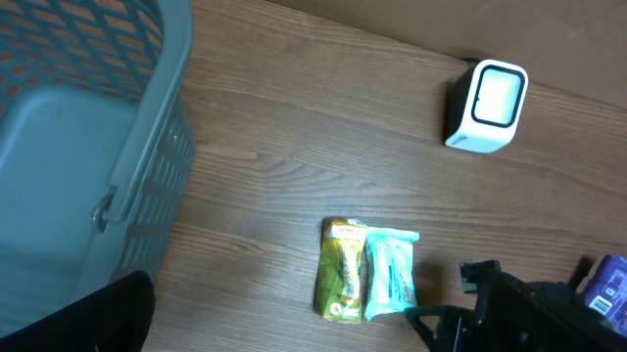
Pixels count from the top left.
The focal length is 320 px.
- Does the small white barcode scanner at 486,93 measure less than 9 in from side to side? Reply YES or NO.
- YES
